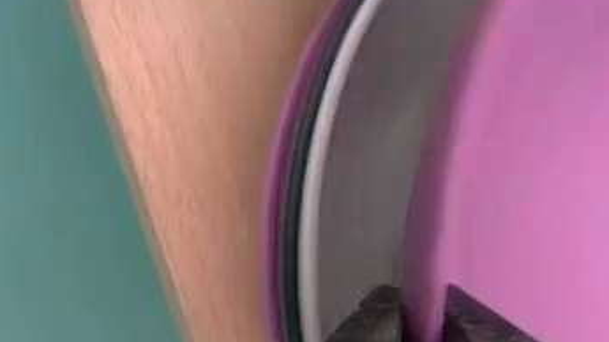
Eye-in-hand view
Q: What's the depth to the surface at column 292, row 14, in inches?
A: The distance between the lens and the surface at column 292, row 14 is 6.0 in.
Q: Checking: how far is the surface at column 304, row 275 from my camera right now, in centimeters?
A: The camera is separated from the surface at column 304, row 275 by 12.1 cm.
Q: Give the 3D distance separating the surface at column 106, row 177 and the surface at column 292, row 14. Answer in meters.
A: The direct distance between the surface at column 106, row 177 and the surface at column 292, row 14 works out to 0.153 m.
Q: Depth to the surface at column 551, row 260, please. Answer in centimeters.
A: The camera is separated from the surface at column 551, row 260 by 14.8 cm.
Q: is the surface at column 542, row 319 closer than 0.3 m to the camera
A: yes
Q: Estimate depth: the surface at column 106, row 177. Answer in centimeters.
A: The camera sees the surface at column 106, row 177 at a depth of 27.1 cm.
